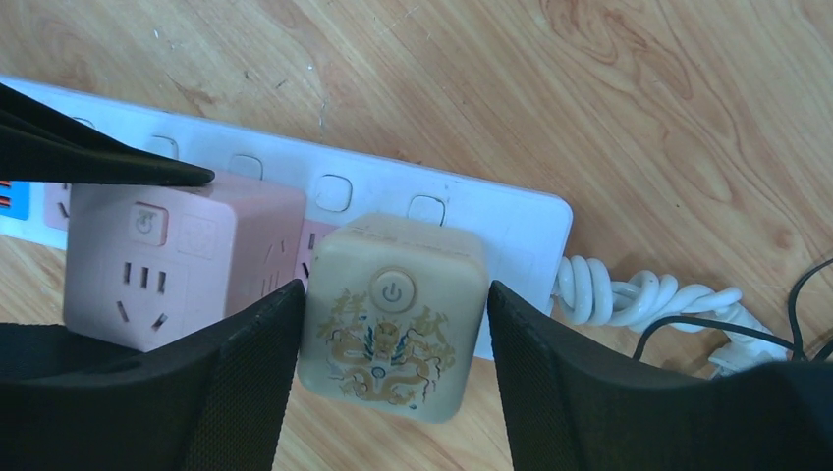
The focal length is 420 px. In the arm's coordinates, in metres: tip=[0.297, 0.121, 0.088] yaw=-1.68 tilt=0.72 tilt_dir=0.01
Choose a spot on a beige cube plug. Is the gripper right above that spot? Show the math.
Beige cube plug: at (397, 291)
Spot straight below the gripper: (396, 288)
Gap right in the image ≈ 0.002 m
Gap up in the image ≈ 0.005 m
Image right, in the arm's axes = (cos(yaw), sin(yaw)) = (cos(-1.68), sin(-1.68)) = (-0.109, -0.994)
Image up, in the arm's axes = (-sin(yaw), cos(yaw)) = (0.994, -0.109)
Move = gap right * image right + gap up * image up = 0.002 * (-0.109, -0.994) + 0.005 * (0.994, -0.109) = (0.005, -0.003) m
Target = tip + move = (0.297, 0.121) + (0.005, -0.003) = (0.302, 0.118) m
Distance to move = sqrt(0.005^2 + (-0.003)^2) = 0.006 m
Lined up (within 0.02 m)? 0.006 < 0.02, so yes
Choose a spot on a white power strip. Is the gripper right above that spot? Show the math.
White power strip: at (357, 183)
Spot straight below the gripper: (396, 288)
Gap right in the image ≈ -0.023 m
Gap up in the image ≈ 0.035 m
Image right, in the arm's axes = (cos(yaw), sin(yaw)) = (cos(-1.68), sin(-1.68)) = (-0.109, -0.994)
Image up, in the arm's axes = (-sin(yaw), cos(yaw)) = (0.994, -0.109)
Move = gap right * image right + gap up * image up = -0.023 * (-0.109, -0.994) + 0.035 * (0.994, -0.109) = (0.037, 0.019) m
Target = tip + move = (0.297, 0.121) + (0.037, 0.019) = (0.334, 0.140) m
Distance to move = sqrt(0.037^2 + 0.019^2) = 0.042 m
Lined up (within 0.02 m)? 0.042 >= 0.02, so no
